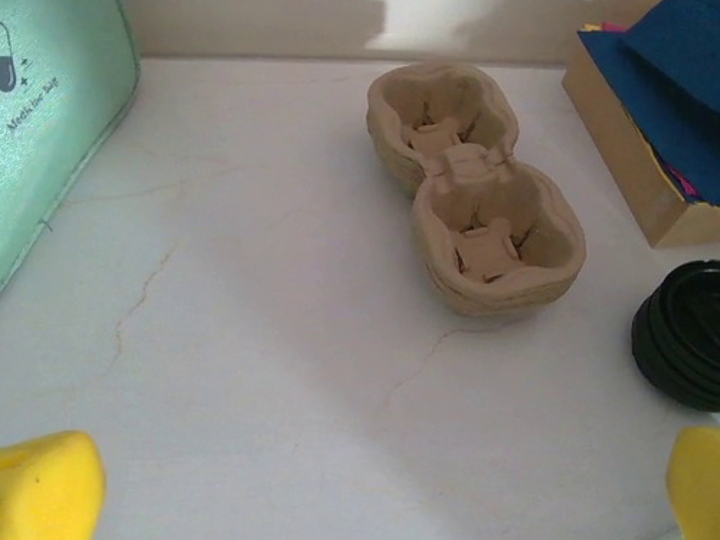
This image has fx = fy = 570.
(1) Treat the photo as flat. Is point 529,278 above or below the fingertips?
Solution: above
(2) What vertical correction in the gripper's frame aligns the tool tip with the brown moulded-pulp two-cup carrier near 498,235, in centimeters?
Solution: down 9.9cm
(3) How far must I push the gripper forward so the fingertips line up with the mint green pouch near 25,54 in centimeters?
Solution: 29.9cm
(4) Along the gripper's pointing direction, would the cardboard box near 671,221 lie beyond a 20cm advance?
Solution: yes
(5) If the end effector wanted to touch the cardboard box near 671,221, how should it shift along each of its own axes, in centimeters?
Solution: right 22.2cm, down 9.5cm, forward 32.7cm
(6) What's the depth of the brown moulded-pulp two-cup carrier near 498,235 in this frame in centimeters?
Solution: 41.5cm
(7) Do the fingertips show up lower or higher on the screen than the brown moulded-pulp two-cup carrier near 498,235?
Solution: lower
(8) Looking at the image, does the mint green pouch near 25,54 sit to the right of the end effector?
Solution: no
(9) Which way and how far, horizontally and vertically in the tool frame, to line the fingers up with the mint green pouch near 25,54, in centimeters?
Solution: left 22.3cm, up 3.0cm
